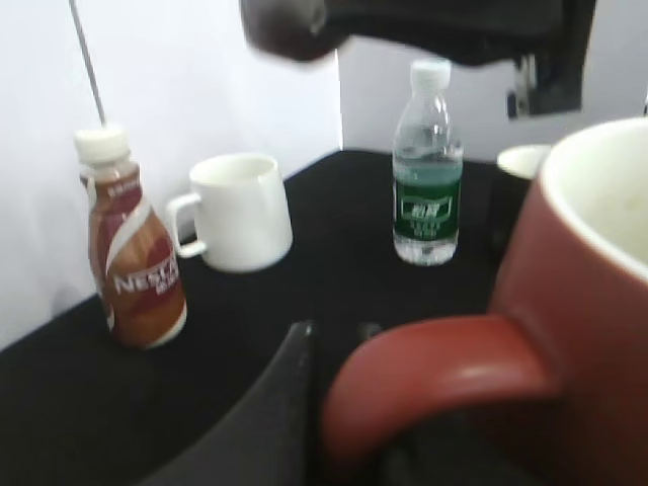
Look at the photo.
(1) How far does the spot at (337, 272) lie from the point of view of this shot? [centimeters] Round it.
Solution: 45
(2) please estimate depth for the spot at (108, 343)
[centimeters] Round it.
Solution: 38
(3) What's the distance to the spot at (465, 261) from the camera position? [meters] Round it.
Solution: 0.45
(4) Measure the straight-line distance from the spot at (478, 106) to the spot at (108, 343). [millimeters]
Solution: 539
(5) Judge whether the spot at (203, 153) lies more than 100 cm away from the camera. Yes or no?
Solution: No
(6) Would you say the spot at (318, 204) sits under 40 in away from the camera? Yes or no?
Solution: Yes
